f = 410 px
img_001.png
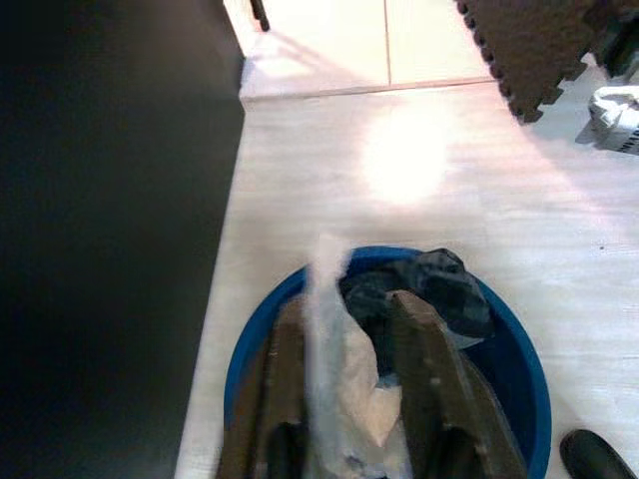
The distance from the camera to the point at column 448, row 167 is 78.0 cm.
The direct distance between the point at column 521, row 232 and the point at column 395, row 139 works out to 29.6 cm.
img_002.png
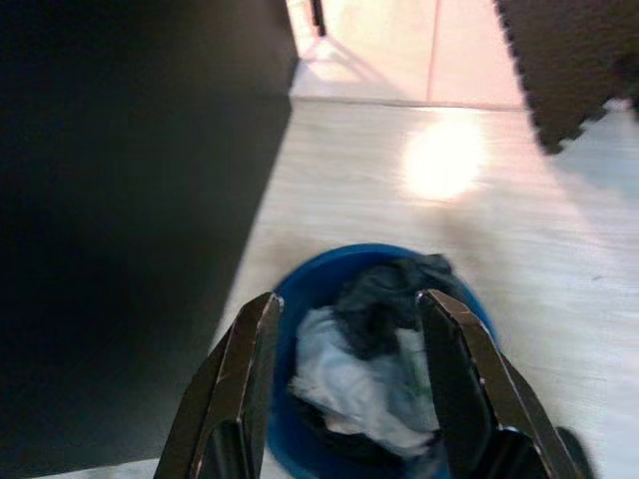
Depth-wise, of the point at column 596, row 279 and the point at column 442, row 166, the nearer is the point at column 596, row 279.
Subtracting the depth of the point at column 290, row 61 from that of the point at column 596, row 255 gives -17.1 cm.
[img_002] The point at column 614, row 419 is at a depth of 64.7 cm.
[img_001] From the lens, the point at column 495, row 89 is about 84.5 cm away.
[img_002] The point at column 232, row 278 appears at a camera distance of 80.0 cm.
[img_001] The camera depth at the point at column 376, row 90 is 88.5 cm.
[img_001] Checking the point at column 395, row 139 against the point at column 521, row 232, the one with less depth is the point at column 521, row 232.
